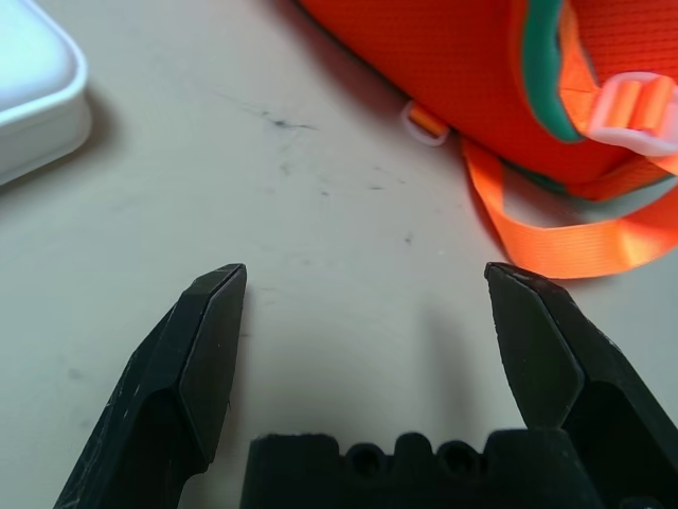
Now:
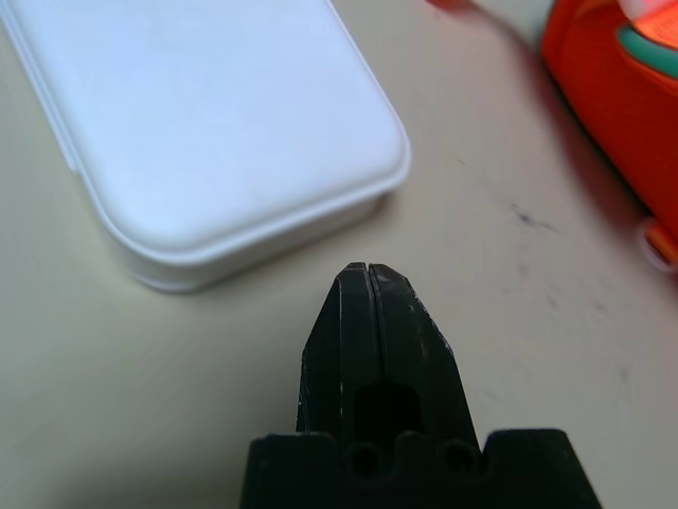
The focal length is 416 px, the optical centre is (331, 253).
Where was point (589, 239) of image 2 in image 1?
[354, 130]
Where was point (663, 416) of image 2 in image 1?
[453, 266]
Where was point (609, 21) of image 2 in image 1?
out of view
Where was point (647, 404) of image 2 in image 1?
[437, 260]
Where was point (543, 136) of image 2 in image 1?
[289, 47]
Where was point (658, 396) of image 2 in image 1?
[446, 250]
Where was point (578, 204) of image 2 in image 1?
[337, 102]
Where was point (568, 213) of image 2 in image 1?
[327, 112]
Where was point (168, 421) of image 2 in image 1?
out of view
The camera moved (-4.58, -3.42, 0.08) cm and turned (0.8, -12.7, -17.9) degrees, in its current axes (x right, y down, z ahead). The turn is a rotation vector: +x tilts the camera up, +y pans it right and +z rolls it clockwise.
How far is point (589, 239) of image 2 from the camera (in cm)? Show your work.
Match in image 1: (354, 130)
Lens distortion: small
With the camera's turn undone = (354, 130) rotated by (-0.8, 12.7, 17.9) degrees = (486, 159)
Parallax in x = 486 - 589 = -103 px
Pixels from centre = 486 - 331 = 155 px
Depth = (focal length * move right - pixels from centre * move ahead) / parallax = (416 * (-4.58) - 155 * 0.08) / (-103) = (-1905.28 - 12.4) / (-103) = -1917.68 / (-103) = 18.6 cm
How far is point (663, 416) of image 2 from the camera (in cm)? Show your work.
Match in image 1: (453, 266)
Lens distortion: too large to triangulate
Estimated depth ~ 15.9 cm
